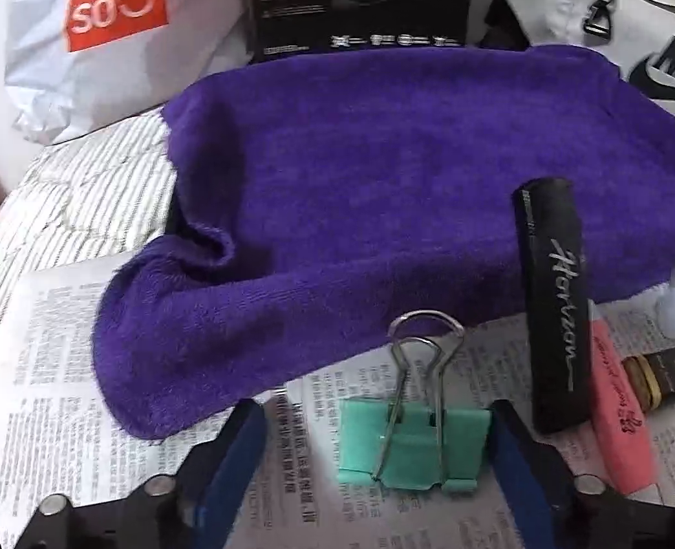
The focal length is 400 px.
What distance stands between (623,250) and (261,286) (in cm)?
12.8

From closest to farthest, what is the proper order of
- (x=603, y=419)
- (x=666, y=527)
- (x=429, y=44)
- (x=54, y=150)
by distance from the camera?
(x=666, y=527) → (x=603, y=419) → (x=54, y=150) → (x=429, y=44)

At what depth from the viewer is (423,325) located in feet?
0.425

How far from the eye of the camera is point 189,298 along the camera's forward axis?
0.354ft

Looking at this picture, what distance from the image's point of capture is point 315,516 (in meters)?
0.099

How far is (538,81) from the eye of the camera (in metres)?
0.265

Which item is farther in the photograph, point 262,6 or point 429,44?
point 429,44

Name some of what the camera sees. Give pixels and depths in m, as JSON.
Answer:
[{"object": "mint green binder clip", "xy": [413, 447], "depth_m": 0.099}, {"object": "purple towel", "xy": [413, 178], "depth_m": 0.191}, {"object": "black tube", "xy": [552, 301], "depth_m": 0.103}, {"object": "pink marker", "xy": [620, 405], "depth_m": 0.099}]

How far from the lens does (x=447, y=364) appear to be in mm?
128

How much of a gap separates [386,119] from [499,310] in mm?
158

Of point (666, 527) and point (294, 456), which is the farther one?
point (294, 456)

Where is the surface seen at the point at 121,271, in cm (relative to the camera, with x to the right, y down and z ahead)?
(-7.1, -0.2, 11.6)

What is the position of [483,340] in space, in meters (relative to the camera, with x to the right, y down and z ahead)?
(0.052, 0.023, 0.134)

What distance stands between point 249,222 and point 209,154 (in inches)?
1.74

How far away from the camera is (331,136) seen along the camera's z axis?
226mm

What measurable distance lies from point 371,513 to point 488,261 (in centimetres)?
8.3

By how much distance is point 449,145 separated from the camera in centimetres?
21.4

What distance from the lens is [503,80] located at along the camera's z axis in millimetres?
263
